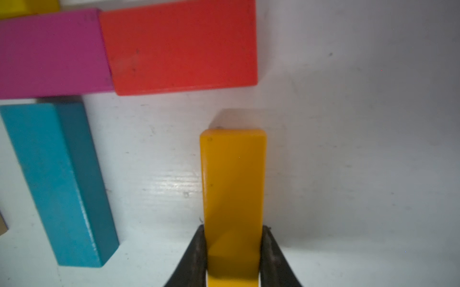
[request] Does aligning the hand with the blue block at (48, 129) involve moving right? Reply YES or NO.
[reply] NO
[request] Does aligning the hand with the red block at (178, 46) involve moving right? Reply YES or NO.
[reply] NO
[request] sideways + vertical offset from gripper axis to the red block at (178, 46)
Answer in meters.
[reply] You'd move 0.026 meters left and 0.091 meters up.
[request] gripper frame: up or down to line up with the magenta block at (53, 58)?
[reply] It's up in the gripper's frame.
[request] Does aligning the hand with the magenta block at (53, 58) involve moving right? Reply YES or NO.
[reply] NO
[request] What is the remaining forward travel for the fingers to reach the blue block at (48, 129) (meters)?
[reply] Looks like 0.009 meters.
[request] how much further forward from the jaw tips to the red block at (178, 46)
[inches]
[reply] Around 0.5 inches to go.
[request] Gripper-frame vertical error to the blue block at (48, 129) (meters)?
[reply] Move 0.059 meters up.
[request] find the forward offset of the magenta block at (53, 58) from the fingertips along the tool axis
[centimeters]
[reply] It's 1.3 centimeters.
